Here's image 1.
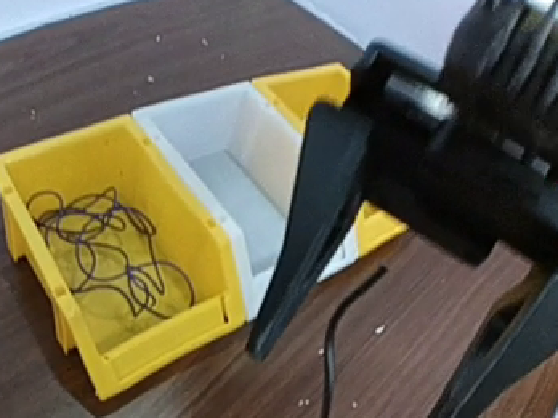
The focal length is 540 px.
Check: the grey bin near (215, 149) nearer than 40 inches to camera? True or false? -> true
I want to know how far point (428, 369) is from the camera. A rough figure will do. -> The distance from the camera to point (428, 369) comes out to 17 inches.
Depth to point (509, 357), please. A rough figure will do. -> The camera is separated from point (509, 357) by 5 inches.
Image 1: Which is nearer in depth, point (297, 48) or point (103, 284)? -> In the depth comparison of point (297, 48) and point (103, 284), the closer one is point (103, 284).
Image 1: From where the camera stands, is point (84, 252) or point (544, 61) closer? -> Between point (84, 252) and point (544, 61), the one closer to the camera is point (544, 61).
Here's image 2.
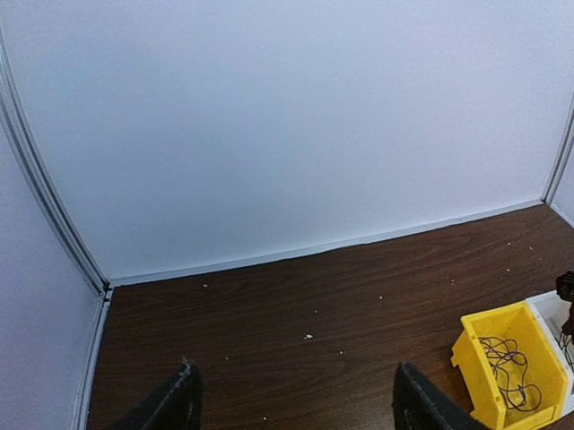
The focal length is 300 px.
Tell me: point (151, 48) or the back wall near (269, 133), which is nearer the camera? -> Between point (151, 48) and the back wall near (269, 133), the one more in the foreground is point (151, 48).
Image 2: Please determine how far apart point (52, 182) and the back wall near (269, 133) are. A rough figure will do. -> Measured in 3D, the distance from point (52, 182) to the back wall near (269, 133) is 16 inches.
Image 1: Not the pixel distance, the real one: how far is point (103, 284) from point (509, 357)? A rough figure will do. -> As the crow flies, point (103, 284) to point (509, 357) is 13 inches.
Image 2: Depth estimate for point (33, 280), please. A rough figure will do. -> The distance from the camera to point (33, 280) comes out to 14 inches.
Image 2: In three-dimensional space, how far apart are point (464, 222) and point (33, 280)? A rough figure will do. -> The segment joining point (464, 222) and point (33, 280) has a length of 34 inches.
